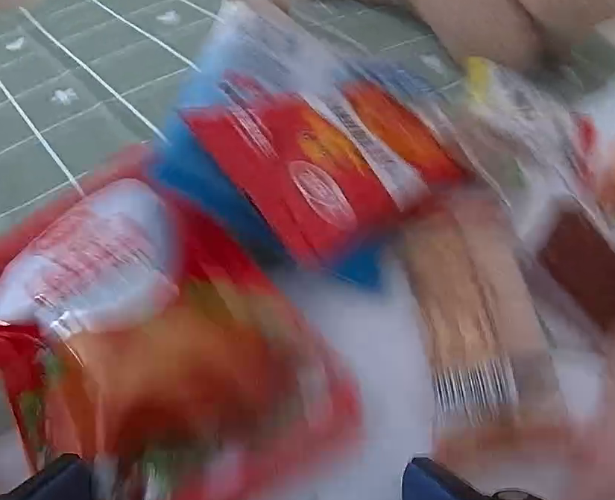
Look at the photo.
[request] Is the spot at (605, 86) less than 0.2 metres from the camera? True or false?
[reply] False
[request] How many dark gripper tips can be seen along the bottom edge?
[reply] Two
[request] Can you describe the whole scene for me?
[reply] Shiny packets, including red and blue ones, are gathered on a pale surface, with a green, white-lined surface behind them. A tan item with a barcode lies on the right, and dark tips poke in at the bottom edge. Everything is smeared by motion blur.
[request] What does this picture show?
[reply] It is a blurry close-up of several colorful packages lying near a green surface marked with white lines.
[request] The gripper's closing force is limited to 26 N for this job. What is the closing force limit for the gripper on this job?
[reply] The closing force limit is 26 N.
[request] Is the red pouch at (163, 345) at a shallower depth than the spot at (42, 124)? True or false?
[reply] True
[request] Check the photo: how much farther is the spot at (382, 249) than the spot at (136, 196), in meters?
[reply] Approx. 0.032 metres
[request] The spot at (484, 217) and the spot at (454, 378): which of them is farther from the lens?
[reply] The spot at (484, 217)
